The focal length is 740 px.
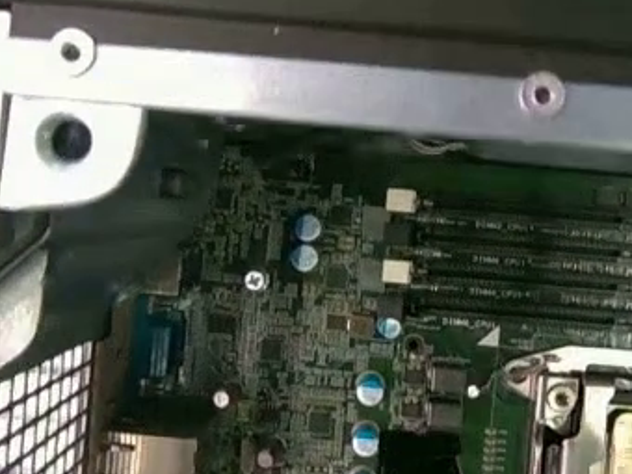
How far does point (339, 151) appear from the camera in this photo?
0.225 meters

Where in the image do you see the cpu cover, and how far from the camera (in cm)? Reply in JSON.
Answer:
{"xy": [580, 458], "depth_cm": 21.8}

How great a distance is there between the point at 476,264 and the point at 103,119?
16.1 cm

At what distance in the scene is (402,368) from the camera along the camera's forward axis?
22.6 cm

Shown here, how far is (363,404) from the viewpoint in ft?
0.719

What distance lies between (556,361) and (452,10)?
169mm

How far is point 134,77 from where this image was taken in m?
0.078

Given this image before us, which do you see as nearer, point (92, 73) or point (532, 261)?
point (92, 73)

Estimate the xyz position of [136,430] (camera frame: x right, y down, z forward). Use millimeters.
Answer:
(-47, 51, 205)

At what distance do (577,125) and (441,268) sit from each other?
0.148 metres

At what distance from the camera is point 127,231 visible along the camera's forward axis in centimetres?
13.0

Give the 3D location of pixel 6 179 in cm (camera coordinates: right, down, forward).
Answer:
(-3.3, -0.6, 8.1)

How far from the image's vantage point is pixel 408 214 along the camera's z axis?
0.211 m

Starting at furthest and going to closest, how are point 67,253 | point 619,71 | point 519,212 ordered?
point 519,212
point 67,253
point 619,71

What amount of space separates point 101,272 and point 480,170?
127mm

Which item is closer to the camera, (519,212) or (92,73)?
(92,73)

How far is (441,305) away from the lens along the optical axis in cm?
22.4

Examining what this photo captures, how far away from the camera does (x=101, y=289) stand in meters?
0.144
